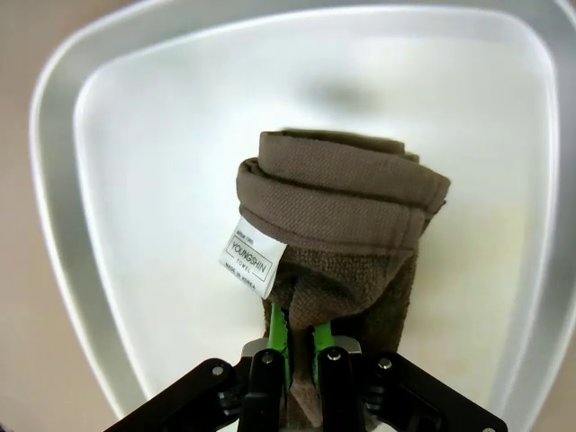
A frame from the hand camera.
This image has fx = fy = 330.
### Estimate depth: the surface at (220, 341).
Estimated at 184 millimeters.

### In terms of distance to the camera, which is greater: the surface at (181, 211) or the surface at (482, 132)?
The surface at (181, 211) sits farther back.

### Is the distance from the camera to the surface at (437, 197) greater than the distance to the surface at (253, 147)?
No.

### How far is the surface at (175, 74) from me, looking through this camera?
Somewhere near 145 millimeters.

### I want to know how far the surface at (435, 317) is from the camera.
The surface at (435, 317) sits about 161 millimeters away.

